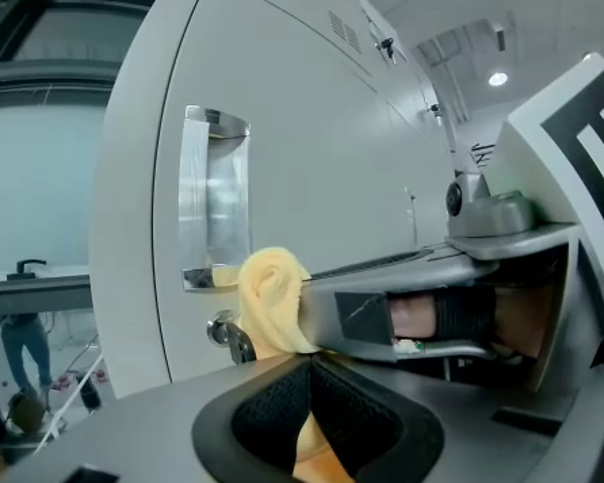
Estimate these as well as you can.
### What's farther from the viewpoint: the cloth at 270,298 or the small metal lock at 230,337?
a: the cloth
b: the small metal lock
b: the small metal lock

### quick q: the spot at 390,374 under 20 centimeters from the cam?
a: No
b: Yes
b: Yes

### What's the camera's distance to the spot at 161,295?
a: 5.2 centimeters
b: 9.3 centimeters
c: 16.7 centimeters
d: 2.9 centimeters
b: 9.3 centimeters

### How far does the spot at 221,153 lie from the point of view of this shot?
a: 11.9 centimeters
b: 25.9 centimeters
a: 11.9 centimeters

